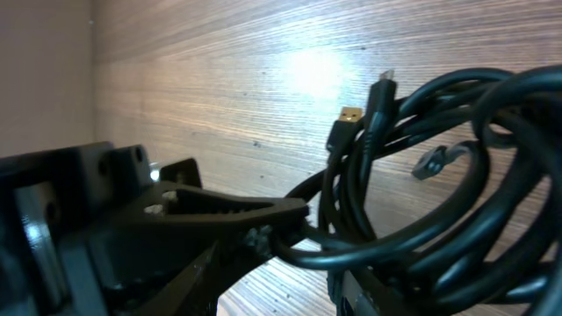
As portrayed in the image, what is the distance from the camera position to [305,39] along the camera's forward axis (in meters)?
0.28

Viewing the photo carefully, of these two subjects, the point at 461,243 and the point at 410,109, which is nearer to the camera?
the point at 461,243

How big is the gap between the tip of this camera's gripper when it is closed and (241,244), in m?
0.02

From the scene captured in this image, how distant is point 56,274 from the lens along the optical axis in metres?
0.09

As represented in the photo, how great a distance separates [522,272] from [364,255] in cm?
4.3

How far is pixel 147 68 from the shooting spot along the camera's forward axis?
1.628 feet

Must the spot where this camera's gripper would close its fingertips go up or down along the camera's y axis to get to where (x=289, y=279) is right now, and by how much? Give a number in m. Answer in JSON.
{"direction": "down", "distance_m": 0.103}

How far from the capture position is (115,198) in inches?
4.98

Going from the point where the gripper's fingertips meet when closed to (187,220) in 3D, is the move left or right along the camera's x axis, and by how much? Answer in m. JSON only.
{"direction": "left", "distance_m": 0.032}

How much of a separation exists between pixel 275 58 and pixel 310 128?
8.9 centimetres

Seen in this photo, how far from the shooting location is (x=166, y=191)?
5.45 inches

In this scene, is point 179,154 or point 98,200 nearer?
point 98,200

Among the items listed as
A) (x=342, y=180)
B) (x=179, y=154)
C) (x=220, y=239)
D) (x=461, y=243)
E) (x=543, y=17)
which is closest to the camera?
(x=461, y=243)

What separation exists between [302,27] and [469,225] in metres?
0.26

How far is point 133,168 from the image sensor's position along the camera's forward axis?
0.435 feet

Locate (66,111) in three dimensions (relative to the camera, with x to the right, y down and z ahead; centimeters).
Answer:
(-48.3, -10.4, 64.2)

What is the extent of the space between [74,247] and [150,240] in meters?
0.02

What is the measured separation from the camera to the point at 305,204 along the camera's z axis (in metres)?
0.12

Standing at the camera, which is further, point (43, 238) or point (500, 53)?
point (500, 53)

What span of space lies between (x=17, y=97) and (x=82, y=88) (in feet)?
0.39

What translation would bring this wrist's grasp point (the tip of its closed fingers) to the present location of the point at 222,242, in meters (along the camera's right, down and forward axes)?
(-0.020, -0.003, 0.011)

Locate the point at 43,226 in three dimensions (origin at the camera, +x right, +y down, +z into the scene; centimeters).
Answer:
(-7.6, 2.2, 9.1)

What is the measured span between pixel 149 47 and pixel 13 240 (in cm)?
47.2

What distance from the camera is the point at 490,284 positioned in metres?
0.08

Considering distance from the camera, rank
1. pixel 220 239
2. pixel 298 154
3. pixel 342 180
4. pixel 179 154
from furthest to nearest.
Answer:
pixel 179 154, pixel 298 154, pixel 342 180, pixel 220 239

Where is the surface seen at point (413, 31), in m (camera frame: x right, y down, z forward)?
(0.105, -0.098, 0.220)

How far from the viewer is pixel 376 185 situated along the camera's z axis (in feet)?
0.81
